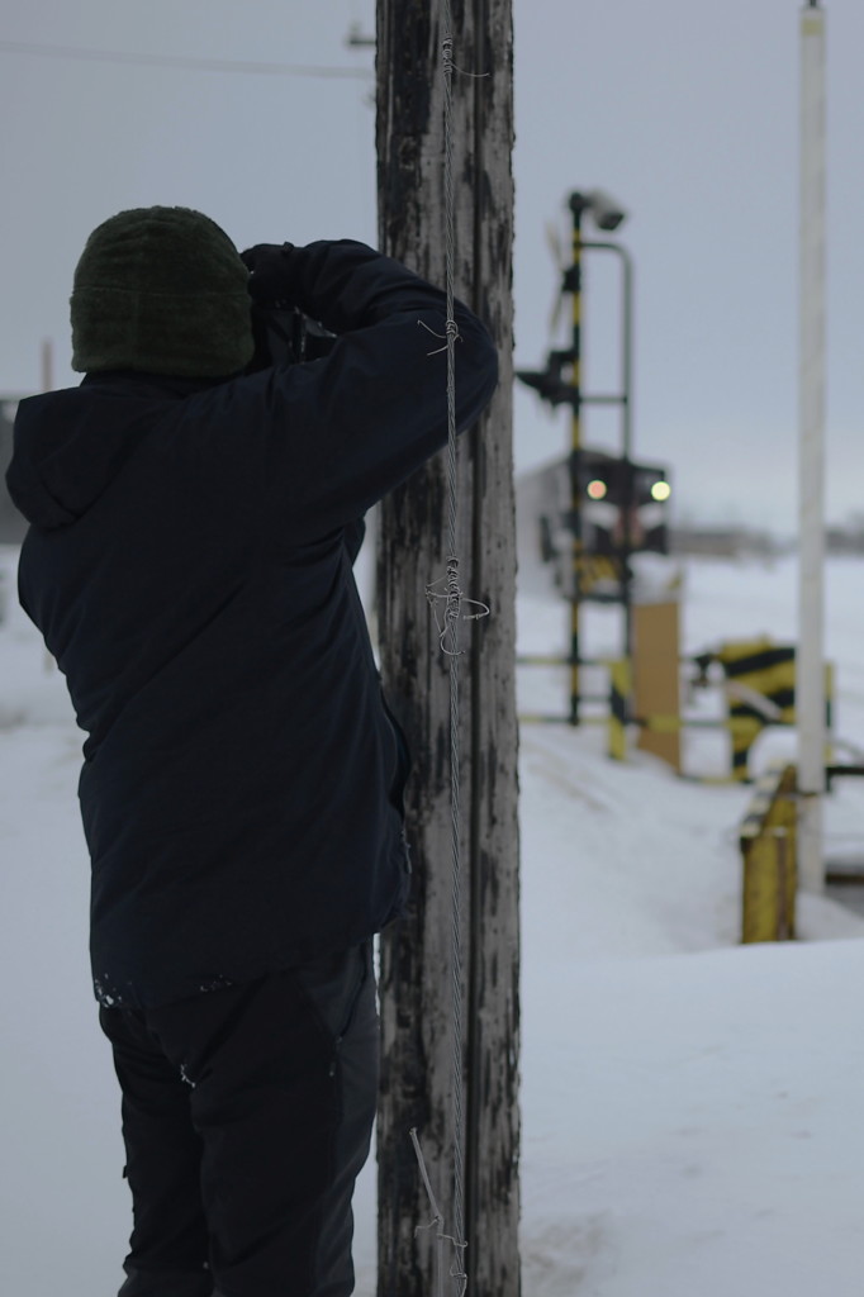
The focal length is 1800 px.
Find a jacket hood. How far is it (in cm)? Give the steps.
Position in the image: (82, 442)
Edge pixels: (14, 502), (160, 378)
Size in the image = sqrt((160 - 14)**2 + (502 - 378)**2) = 192 px
True size ~ 25.0 cm
Distance from the camera = focal length * true size / size in the image = 1800 * 25.0 / 192 = 234.4 cm
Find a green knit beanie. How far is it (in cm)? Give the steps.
Position in the image: (161, 298)
Edge pixels: (75, 272), (251, 323)
Size in the image = sqrt((251 - 75)**2 + (323 - 272)**2) = 183 px
True size ~ 24.0 cm
Distance from the camera = focal length * true size / size in the image = 1800 * 24.0 / 183 = 236.1 cm
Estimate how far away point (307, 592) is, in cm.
242.4
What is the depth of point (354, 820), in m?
2.464
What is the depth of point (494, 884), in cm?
311.7
